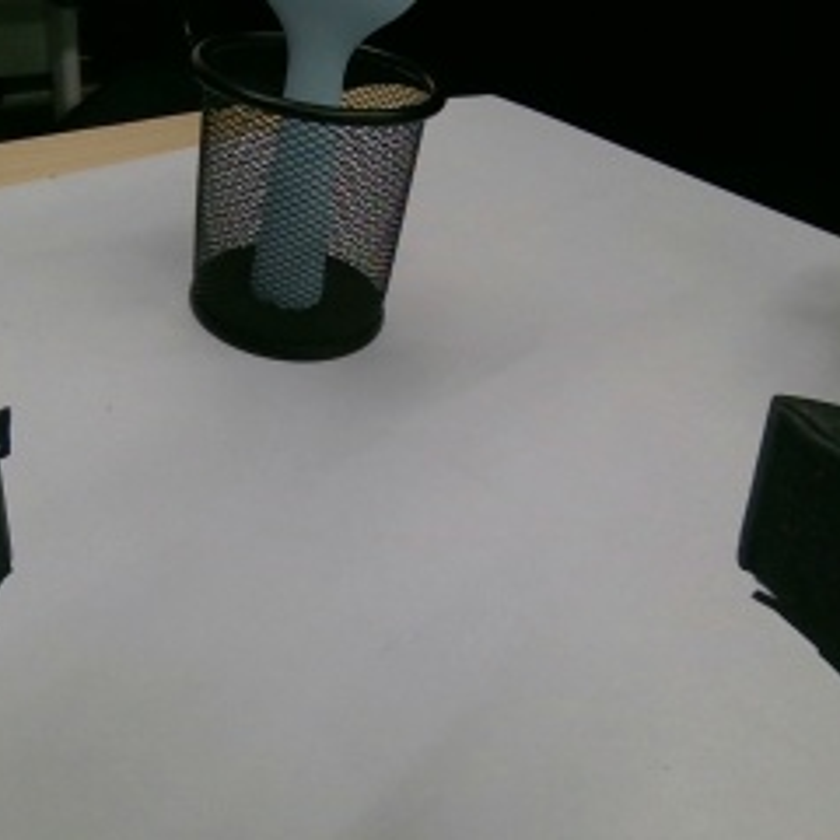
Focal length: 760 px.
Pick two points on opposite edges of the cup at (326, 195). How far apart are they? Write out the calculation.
Actual size ≈ 7.7 cm
Opposite edges: (199, 194), (409, 197)
Size in the image = √((409 − 199)² + (197 − 194)²) = 210 px
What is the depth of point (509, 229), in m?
0.423
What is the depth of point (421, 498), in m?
0.252
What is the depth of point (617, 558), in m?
0.245
